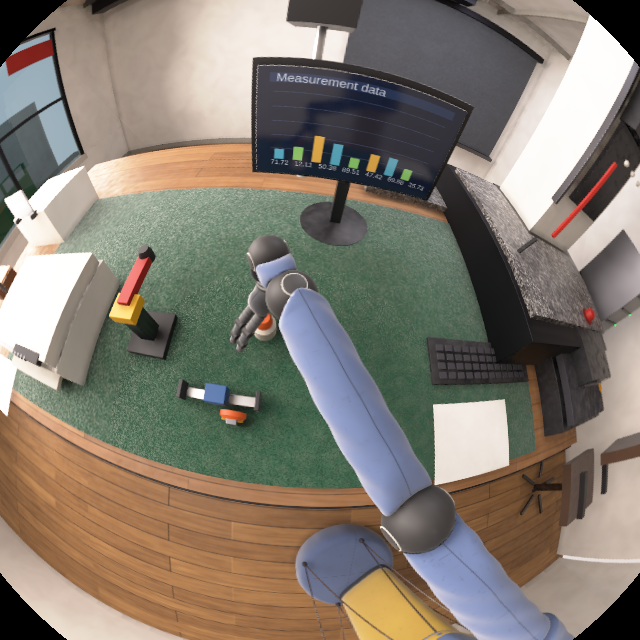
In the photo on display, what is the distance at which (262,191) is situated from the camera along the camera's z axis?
113.6 cm

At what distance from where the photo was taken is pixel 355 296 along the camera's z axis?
2.946 ft

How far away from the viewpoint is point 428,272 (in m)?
1.02

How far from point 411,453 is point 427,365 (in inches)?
22.58

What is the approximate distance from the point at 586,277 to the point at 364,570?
2.35 meters

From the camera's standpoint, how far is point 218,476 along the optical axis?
55.7 centimetres

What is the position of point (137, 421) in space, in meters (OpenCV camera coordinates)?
(-0.574, 0.319, 0.578)

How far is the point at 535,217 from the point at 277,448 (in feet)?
5.45

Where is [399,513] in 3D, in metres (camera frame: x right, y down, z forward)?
(0.111, 0.270, 0.256)

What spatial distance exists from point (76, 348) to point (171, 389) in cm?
40.8

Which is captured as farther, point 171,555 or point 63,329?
point 171,555

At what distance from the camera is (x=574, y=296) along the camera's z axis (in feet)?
2.65

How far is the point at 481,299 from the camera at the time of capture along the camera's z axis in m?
0.96

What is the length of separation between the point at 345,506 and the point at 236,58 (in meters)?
4.20

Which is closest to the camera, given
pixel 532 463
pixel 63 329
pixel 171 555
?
pixel 63 329

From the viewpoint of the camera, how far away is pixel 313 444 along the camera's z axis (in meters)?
0.64

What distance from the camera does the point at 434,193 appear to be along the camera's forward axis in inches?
52.01

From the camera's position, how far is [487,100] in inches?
71.87

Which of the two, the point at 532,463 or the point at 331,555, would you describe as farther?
the point at 331,555

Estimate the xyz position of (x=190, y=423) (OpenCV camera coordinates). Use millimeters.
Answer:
(-383, 306, 614)

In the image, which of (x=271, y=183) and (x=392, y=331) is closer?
(x=392, y=331)

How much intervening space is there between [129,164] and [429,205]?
2.24 m

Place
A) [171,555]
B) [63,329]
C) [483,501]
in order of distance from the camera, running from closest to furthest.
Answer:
[63,329] < [171,555] < [483,501]
